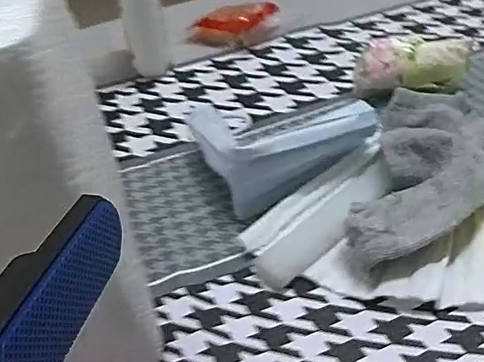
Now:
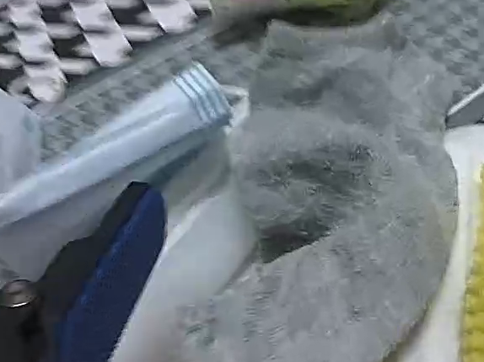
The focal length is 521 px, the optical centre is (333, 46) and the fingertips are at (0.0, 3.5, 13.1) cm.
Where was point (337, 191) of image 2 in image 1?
[433, 162]
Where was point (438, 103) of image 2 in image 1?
out of view
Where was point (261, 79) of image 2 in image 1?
[390, 117]
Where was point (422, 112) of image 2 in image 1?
[479, 141]
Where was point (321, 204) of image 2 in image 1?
[424, 169]
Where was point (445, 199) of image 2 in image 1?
out of view
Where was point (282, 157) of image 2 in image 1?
[407, 140]
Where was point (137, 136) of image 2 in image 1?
[328, 126]
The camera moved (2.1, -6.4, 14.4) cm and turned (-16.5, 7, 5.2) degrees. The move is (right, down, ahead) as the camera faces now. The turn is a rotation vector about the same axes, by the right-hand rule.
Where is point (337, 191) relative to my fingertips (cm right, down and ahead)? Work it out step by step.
Match in image 1: (433, 162)
Lens distortion: small
Corrected for the turn = (433, 162) rotated by (16.5, -7, -5.2) degrees = (370, 3)
Parallax in y = 3 - 191 = -188 px
Pixels from centre = 3 - 46 = -43 px
Depth = (focal length * move down - pixels from centre * move ahead) / parallax = (521 * (-6.4) - (-43) * 14.4) / (-188) = (-3334.4 - (-619.2)) / (-188) = -2715.2 / (-188) = 14.4 cm
Right of the camera = (x - centre x) * depth / focal length = (337 - 333) * 14.4 / 521 = 0.1 cm
Down from the camera = (y - centre y) * depth / focal length = (191 - 46) * 14.4 / 521 = 4.0 cm
From the fingertips = (right, down, depth) - fingertips = (0.1, 4.0, 14.4) - (0.0, 3.5, 13.1) = (0.1, 0.5, 1.3) cm
If I closed now, would that point be between the fingertips? maybe
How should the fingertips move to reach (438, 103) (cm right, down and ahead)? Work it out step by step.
Match in image 1: out of view, so can't triangulate
Depth by eye ≈ 19.3 cm
Right of the camera = (x - centre x) * depth / focal length = (438 - 333) * 19.3 / 521 = 3.9 cm
Down from the camera = (y - centre y) * depth / focal length = (103 - 46) * 19.3 / 521 = 2.1 cm
From the fingertips = (right, down, depth) - fingertips = (3.9, 2.1, 19.3) - (0.0, 3.5, 13.1) = (3.9, -1.4, 6.2) cm
If I closed now, would that point be between the fingertips? no
